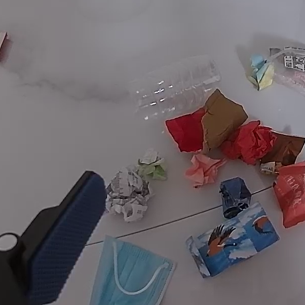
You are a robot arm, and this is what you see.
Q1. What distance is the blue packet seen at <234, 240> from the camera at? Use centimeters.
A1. 32.3

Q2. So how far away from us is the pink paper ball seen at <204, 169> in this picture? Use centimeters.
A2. 37.9

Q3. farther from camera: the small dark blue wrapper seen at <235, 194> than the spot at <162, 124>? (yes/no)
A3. No.

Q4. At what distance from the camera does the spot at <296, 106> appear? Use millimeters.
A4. 404

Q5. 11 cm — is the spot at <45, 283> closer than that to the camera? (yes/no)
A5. Yes.

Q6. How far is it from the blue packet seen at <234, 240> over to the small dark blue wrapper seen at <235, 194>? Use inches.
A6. 2.1

